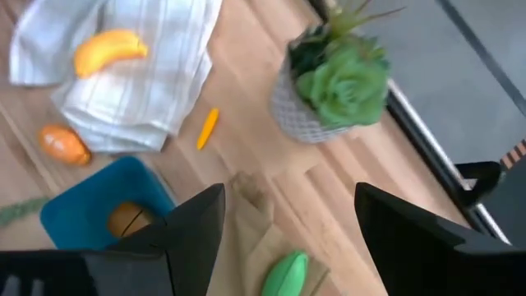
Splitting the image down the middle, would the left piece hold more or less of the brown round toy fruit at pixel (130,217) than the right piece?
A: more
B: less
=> A
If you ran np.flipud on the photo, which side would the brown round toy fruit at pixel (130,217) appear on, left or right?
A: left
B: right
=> A
